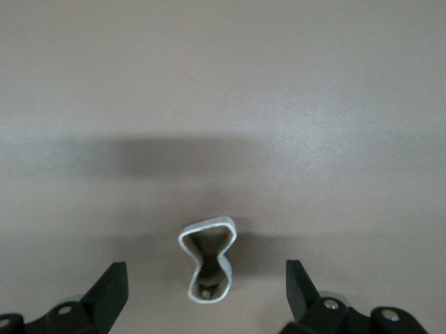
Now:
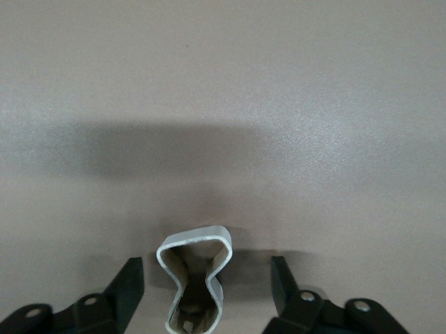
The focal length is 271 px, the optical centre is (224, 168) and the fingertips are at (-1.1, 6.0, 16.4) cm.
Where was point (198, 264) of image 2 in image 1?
[211, 244]
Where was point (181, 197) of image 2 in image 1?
[193, 195]
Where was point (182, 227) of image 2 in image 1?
[194, 218]
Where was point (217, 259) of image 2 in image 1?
[225, 240]
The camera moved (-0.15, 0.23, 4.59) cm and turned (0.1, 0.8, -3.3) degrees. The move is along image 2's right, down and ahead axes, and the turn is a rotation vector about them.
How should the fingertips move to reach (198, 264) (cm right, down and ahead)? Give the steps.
Same point in image 1: (211, 244)
Lens distortion: small
Without the rotation = (211, 244) rotated by (-0.1, -0.8, 3.3) degrees = (203, 244)
Shift in y = 244 - 264 = -20 px
Pixels from centre = 244 - 168 = 76 px
Depth = (focal length × move down - pixels from centre × move ahead) / shift = (271 × 0.23 - 76 × 4.59) / (-20) = (62.33 - 348.84) / (-20) = -286.51 / (-20) = 14.3 cm
Right of the camera = (x - centre x) × depth / focal length = (198 - 224) × 14.3 / 271 = -1.4 cm
Down from the camera = (y - centre y) × depth / focal length = (264 - 168) × 14.3 / 271 = 5.1 cm
Offset = (right, down, depth) - fingertips = (-1.4, 5.1, 14.3) - (-1.1, 6.0, 16.4) = (-0.3, -0.9, -2.1) cm
Is that point where the fingertips would close? maybe
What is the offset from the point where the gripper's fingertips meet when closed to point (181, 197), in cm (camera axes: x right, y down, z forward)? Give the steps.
Same point in image 1: (193, 195)
Lens distortion: small
Without the rotation = (193, 195) rotated by (-0.1, -0.8, 3.3) degrees = (188, 194)
Shift in x = 188 - 181 = 7 px, too small to triangulate
Depth ≈ 15.0 cm
Right of the camera = (x - centre x) × depth / focal length = (181 - 224) × 15.0 / 271 = -2.4 cm
Down from the camera = (y - centre y) × depth / focal length = (197 - 168) × 15.0 / 271 = 1.6 cm
Offset = (right, down, depth) - fingertips = (-2.4, 1.6, 15.0) - (-1.1, 6.0, 16.4) = (-1.3, -4.4, -1.4) cm
Is that point where the fingertips would close? no
